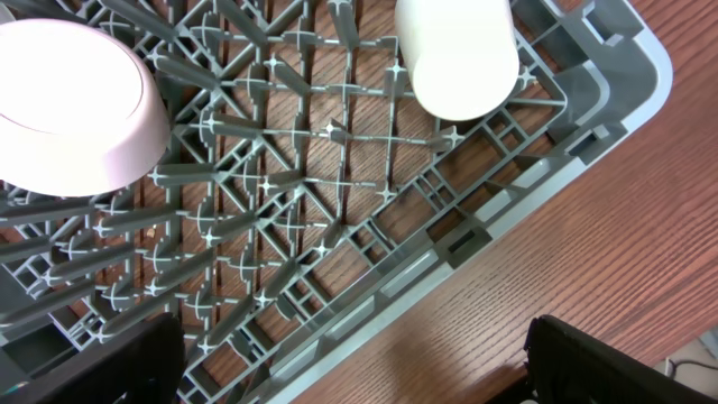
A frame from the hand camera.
- the grey dish rack @ <597, 71> distance from lens: 234 mm
- alignment offset from the tool axis to the grey dish rack @ <597, 71>: 156 mm to the right, 50 mm up
